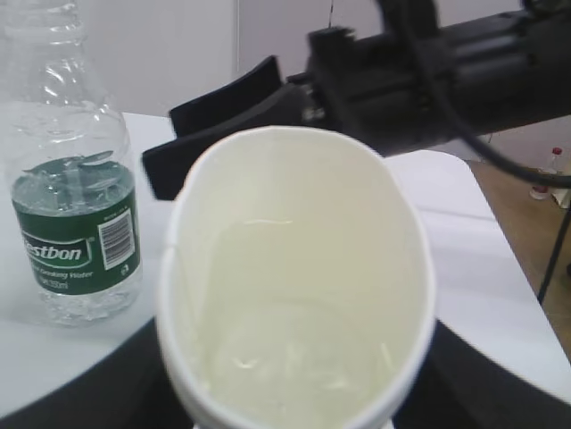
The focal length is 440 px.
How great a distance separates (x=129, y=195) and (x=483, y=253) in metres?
0.270

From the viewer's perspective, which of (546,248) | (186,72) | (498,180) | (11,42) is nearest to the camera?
(11,42)

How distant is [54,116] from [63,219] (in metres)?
0.050

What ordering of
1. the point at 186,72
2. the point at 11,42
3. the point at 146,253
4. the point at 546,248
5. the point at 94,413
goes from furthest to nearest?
the point at 546,248 > the point at 186,72 > the point at 146,253 > the point at 11,42 > the point at 94,413

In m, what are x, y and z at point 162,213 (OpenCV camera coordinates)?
(-0.102, 0.011, 0.364)

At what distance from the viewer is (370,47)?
7.94 inches

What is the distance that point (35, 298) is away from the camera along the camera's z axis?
0.271 metres

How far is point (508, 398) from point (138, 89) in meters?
1.081

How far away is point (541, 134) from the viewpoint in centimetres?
215.1

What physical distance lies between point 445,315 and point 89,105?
24.4 cm

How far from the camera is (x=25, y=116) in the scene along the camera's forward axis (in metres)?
0.194

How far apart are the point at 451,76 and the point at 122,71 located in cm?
91.0

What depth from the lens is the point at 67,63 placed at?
0.643 ft

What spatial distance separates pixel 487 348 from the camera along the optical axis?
0.269m

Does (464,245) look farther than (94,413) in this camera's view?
Yes

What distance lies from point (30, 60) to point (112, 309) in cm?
14.4

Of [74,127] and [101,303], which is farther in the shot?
[101,303]

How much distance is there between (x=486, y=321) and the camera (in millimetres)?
288

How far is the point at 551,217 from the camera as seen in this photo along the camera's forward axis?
6.125 feet

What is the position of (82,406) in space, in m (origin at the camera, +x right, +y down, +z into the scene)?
(-0.029, 0.030, 0.064)

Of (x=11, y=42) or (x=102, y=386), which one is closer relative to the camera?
(x=102, y=386)

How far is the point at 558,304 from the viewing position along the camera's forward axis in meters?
1.411

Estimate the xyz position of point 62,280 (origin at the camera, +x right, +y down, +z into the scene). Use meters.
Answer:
(-0.118, 0.042, 0.234)
